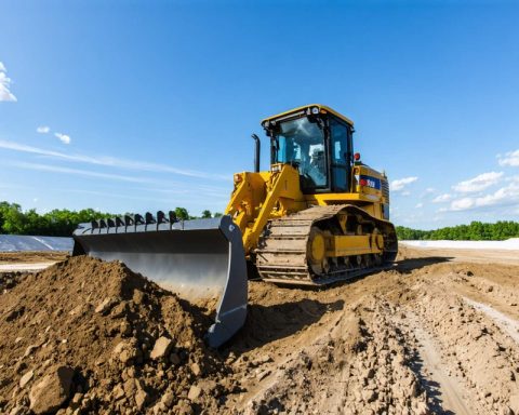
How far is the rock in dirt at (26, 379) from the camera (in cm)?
244.1
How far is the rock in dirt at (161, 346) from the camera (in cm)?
264.1
